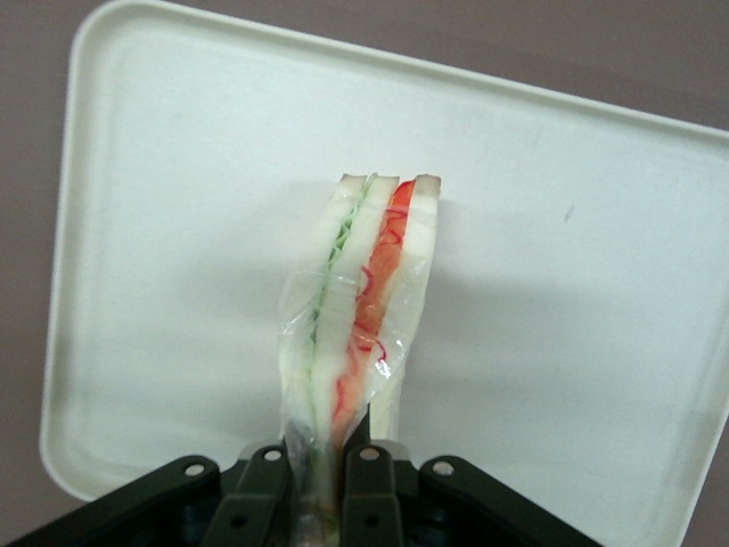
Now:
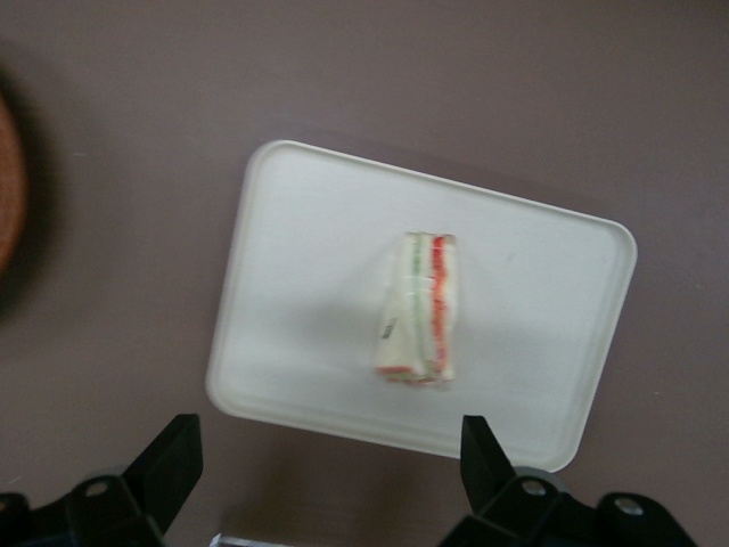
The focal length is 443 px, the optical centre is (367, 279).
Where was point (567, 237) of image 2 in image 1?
[671, 174]
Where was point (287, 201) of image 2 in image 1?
[154, 120]
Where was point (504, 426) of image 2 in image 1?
[554, 501]
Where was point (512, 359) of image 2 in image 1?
[568, 391]
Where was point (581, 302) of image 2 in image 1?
[692, 290]
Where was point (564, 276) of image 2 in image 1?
[663, 245]
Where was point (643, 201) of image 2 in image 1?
out of view
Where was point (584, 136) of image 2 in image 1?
out of view
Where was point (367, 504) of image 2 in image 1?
out of view
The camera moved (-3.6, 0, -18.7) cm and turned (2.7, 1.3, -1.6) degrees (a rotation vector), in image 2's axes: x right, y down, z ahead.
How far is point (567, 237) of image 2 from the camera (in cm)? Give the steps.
Same point in image 1: (671, 174)
Lens distortion: small
Corrected for the turn = (671, 174) rotated by (-2.7, -1.3, 1.6) degrees = (656, 205)
Parallax in x = 656 - 567 = 89 px
Pixels from centre = 656 - 367 = 289 px
Depth = (focal length * move right - pixels from centre * move ahead) / parallax = (443 * (-3.6) - 289 * (-18.7)) / 89 = (-1594.8 - (-5404.3)) / 89 = 3809.5 / 89 = 42.8 cm
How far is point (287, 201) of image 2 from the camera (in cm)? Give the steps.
Same point in image 1: (154, 120)
Lens distortion: small
Corrected for the turn = (154, 120) rotated by (-2.7, -1.3, 1.6) degrees = (149, 136)
Parallax in x = 149 - 287 = -138 px
Pixels from centre = 149 - 367 = -218 px
Depth = (focal length * move right - pixels from centre * move ahead) / parallax = (443 * (-3.6) - (-218) * (-18.7)) / (-138) = (-1594.8 - 4076.6) / (-138) = -5671.4 / (-138) = 41.1 cm
